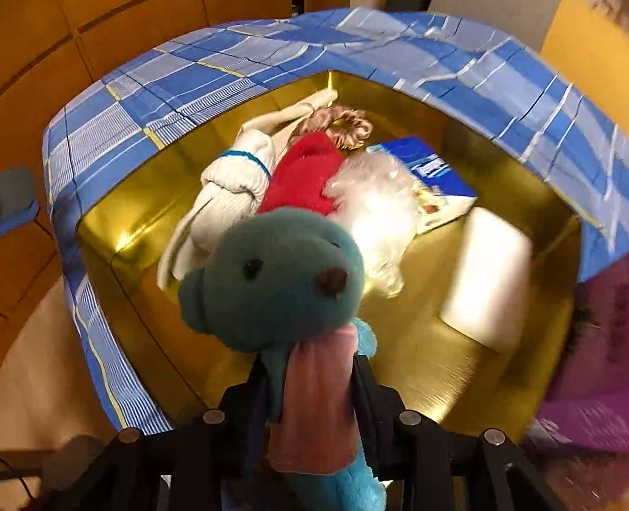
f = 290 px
### Find the depth of the scrunchie. Tell me briefly.
The camera is 0.23m from the scrunchie.

### What's the distance from my viewpoint to the spot at (525, 118)? Tell me briefly.
Roughly 0.36m.

### Give me the range from the camera to the spot at (435, 286). Tell me briefly.
The spot at (435, 286) sits about 0.18m away.

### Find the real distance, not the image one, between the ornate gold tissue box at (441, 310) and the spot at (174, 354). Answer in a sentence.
I don't see any ornate gold tissue box in this image.

### Point to a gold tray.
(429, 362)

